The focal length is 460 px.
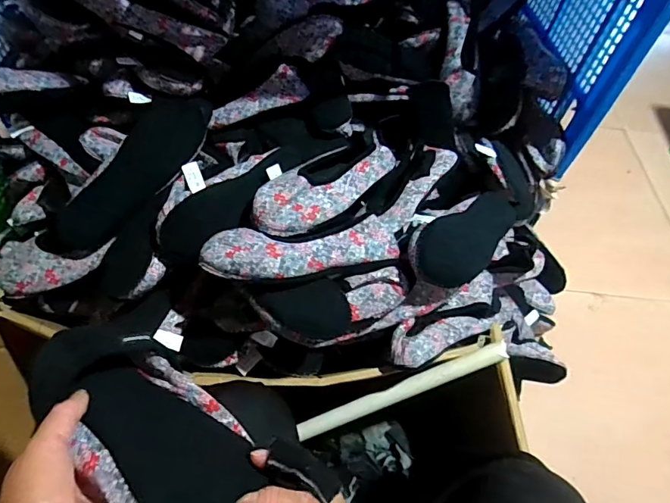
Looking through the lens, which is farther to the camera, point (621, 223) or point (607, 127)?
point (607, 127)

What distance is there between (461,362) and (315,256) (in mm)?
259

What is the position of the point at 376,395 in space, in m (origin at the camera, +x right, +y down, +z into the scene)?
(0.059, 0.206, 0.666)

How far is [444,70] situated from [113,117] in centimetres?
61.3

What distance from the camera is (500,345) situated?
654mm

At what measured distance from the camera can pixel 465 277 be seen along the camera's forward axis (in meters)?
0.618

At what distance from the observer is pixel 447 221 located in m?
0.640

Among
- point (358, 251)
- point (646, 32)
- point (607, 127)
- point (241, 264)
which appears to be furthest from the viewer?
point (607, 127)

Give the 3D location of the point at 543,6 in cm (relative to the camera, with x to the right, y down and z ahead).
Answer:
(41.7, -49.1, 95.5)

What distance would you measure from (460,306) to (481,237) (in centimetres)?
10.2

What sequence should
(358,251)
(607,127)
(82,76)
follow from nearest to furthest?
(358,251)
(82,76)
(607,127)

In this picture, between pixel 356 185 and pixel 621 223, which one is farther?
pixel 621 223

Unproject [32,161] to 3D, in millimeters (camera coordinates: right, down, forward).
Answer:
(-492, -146, 715)

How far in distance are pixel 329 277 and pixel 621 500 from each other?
996mm

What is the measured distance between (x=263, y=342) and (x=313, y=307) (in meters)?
0.106

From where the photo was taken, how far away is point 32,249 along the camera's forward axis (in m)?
0.640

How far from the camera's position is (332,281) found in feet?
1.904

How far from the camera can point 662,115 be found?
172.4 centimetres

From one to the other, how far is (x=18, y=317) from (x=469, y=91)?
33.14 inches

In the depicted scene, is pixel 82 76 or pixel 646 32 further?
pixel 82 76

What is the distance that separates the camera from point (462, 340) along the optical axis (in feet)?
2.181

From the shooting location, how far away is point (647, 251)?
52.79 inches

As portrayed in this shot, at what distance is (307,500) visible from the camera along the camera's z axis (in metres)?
0.313
